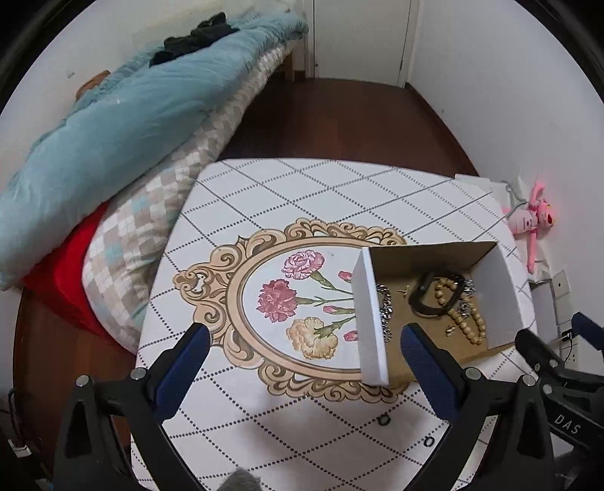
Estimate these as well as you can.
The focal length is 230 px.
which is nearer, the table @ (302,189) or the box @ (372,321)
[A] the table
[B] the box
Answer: B
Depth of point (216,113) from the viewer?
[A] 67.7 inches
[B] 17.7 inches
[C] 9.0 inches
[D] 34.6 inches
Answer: B
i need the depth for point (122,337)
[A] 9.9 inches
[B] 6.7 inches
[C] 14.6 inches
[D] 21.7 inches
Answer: A
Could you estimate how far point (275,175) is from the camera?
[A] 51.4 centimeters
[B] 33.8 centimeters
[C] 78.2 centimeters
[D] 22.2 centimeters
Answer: B
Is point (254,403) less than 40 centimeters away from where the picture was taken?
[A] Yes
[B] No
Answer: A
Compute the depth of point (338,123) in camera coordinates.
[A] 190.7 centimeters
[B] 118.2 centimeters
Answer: B
